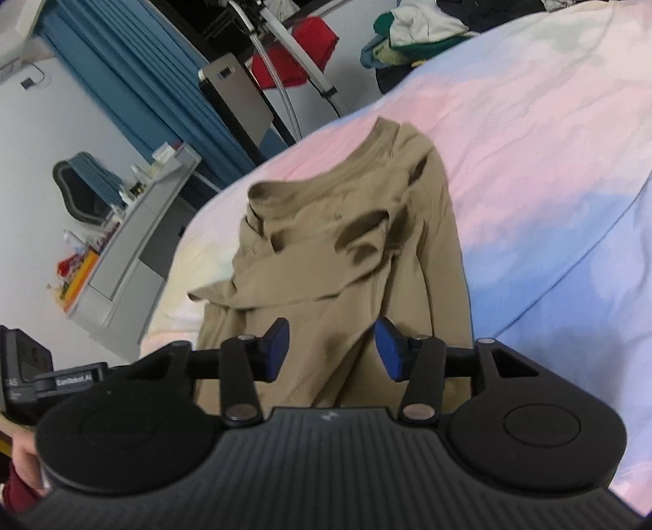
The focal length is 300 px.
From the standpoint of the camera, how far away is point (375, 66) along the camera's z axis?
1.16m

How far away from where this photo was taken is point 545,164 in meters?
0.20

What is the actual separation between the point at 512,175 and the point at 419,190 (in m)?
0.09

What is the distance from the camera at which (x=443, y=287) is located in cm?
19.8

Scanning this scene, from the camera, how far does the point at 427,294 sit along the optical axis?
0.666 feet

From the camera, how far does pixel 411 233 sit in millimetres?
239

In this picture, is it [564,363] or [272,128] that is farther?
[272,128]

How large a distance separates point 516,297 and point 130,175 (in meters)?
2.10

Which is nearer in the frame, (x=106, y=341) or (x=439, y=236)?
(x=439, y=236)

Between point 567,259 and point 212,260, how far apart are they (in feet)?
1.57

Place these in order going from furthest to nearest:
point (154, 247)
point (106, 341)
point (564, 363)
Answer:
point (154, 247) > point (106, 341) > point (564, 363)

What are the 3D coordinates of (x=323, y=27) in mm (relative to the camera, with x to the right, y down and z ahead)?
(-31, -941, 1000)

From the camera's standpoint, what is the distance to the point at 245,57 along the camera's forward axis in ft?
4.66

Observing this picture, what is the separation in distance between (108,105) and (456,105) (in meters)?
2.18

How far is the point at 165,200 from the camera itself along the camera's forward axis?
4.645 ft

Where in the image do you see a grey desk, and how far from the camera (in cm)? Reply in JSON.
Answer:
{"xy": [134, 245], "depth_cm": 118.4}

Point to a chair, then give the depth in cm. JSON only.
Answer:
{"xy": [81, 188], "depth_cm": 125.9}

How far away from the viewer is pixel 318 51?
1.05 metres

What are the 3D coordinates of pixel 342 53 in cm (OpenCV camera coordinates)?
(6.0, -103.5, 131.3)
